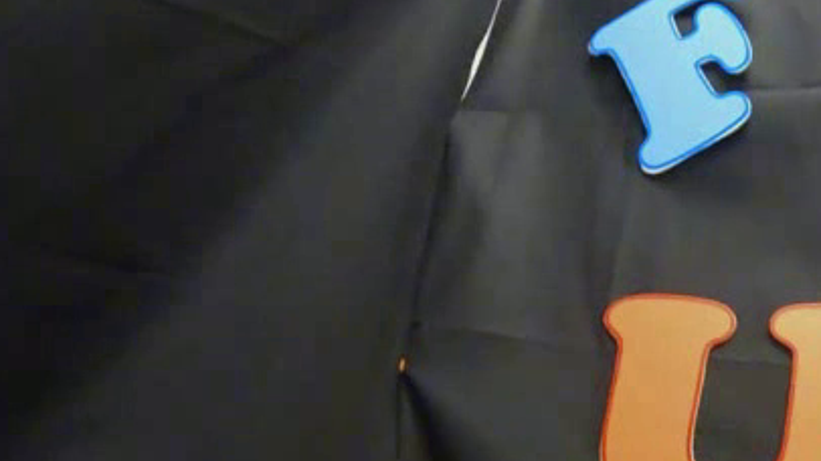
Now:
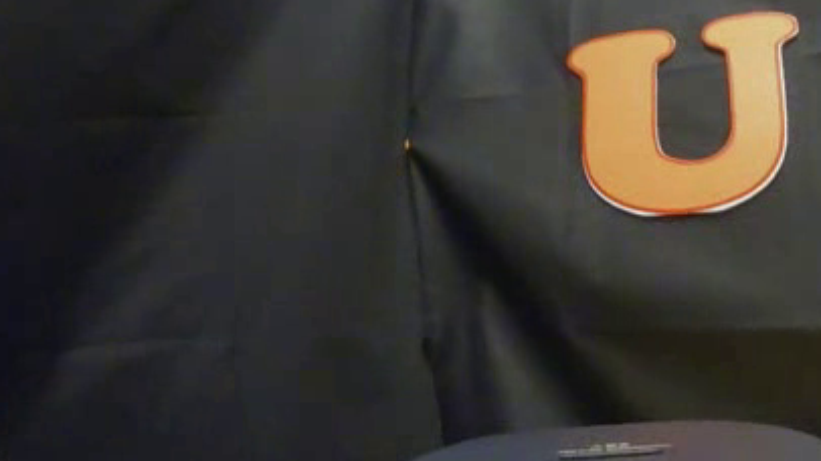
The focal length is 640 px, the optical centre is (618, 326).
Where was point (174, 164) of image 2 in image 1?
[128, 343]
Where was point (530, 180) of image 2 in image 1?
[536, 456]
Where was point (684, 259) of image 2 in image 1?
out of view
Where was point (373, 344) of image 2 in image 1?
out of view
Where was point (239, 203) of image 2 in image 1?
[196, 402]
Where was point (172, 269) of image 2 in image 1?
out of view
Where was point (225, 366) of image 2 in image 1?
out of view
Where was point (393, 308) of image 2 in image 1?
out of view
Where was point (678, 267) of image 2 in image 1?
out of view
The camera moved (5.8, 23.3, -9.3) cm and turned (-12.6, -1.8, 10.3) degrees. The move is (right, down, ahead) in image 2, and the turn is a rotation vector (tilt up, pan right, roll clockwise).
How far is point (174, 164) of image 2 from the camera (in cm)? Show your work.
Same point in image 1: (128, 343)
Lens distortion: too large to triangulate
Depth by eye ≈ 67.0 cm
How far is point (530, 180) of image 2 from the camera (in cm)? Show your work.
Same point in image 1: (536, 456)
Lens distortion: too large to triangulate
Depth by eye ≈ 83.6 cm
